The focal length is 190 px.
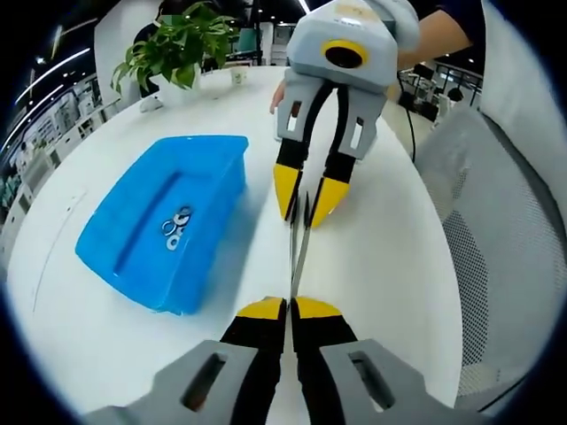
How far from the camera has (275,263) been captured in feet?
0.476

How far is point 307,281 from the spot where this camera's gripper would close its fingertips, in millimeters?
25

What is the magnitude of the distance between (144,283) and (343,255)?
17.5 cm

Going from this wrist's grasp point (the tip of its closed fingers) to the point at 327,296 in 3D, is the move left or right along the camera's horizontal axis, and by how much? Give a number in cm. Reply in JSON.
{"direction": "right", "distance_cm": 2.7}

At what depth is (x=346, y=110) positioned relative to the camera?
0.127 m

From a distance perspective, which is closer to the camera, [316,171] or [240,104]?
[316,171]

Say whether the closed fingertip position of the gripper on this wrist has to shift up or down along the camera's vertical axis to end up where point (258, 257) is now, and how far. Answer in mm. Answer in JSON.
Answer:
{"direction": "up", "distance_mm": 23}

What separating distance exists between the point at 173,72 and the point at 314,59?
0.467 m

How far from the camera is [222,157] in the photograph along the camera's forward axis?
0.611 ft

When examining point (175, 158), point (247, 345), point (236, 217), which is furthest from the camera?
point (175, 158)

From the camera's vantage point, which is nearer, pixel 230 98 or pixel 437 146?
pixel 437 146

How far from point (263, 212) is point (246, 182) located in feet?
0.160

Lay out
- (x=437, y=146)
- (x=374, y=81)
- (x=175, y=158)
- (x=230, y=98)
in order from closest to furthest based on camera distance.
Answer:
1. (x=374, y=81)
2. (x=175, y=158)
3. (x=437, y=146)
4. (x=230, y=98)

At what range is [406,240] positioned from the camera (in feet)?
0.532

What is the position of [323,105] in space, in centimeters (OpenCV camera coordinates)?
(9.6, -27.5, 41.6)

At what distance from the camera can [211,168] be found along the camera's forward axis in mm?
200

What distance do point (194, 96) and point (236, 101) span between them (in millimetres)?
224

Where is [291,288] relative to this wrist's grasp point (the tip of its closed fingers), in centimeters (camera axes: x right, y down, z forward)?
(0.0, -0.2, 1.6)

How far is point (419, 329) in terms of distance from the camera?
10.3cm

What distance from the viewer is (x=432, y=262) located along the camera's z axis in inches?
5.66

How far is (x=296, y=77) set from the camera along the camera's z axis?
12.2cm

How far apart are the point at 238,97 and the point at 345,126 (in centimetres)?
45.2

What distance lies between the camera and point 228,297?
0.406 ft

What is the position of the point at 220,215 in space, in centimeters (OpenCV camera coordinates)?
(-5.4, 0.2, 14.5)

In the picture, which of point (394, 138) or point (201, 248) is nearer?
point (201, 248)

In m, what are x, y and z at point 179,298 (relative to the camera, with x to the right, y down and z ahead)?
(-0.064, 0.051, 0.089)

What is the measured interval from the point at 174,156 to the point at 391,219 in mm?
264
